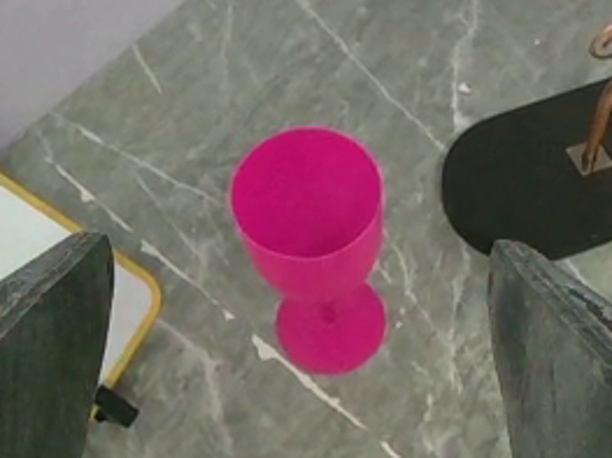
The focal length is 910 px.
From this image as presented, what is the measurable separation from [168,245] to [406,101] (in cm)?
21.7

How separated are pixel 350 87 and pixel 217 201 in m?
0.14

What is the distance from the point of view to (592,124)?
620 mm

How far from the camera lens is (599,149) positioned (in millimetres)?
653

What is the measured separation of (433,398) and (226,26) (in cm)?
36.9

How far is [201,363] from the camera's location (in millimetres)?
626

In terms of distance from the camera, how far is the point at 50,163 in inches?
28.54

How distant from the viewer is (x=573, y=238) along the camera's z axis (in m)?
0.63

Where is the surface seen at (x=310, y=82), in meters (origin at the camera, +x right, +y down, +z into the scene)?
(0.004, -0.120, 0.738)

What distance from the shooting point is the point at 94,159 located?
721 millimetres

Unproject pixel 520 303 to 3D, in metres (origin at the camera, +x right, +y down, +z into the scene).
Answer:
(0.031, 0.010, 0.132)

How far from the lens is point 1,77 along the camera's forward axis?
2.282 feet

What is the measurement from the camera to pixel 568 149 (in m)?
0.66

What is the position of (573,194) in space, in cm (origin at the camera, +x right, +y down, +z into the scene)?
(18.8, -2.5, 64.1)

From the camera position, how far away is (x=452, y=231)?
25.78 inches

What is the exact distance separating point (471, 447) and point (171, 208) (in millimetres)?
278

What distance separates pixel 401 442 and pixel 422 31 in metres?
0.34

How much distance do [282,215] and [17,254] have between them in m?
0.18
